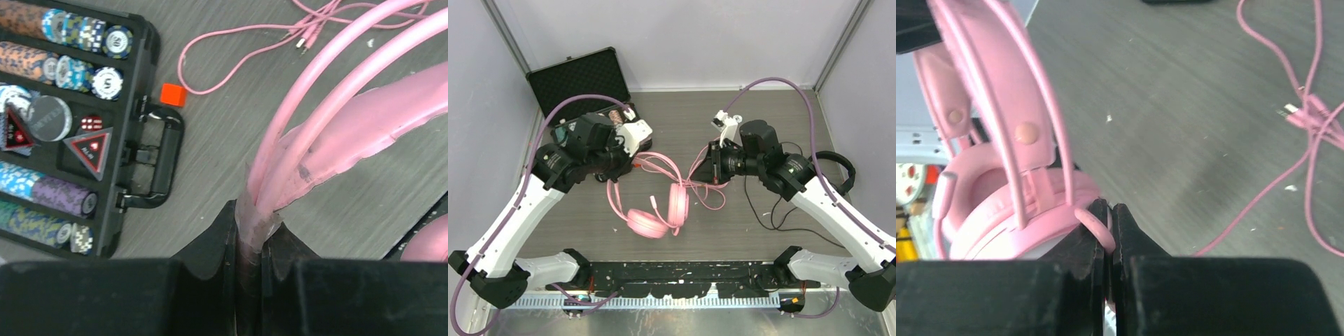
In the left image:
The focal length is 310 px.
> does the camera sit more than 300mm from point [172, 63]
yes
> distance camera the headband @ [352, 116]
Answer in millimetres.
102mm
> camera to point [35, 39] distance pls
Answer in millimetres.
415mm
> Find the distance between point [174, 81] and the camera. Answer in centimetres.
43.2cm
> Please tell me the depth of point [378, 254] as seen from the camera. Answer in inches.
15.3in
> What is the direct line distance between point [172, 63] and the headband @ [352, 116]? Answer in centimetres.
36.8cm
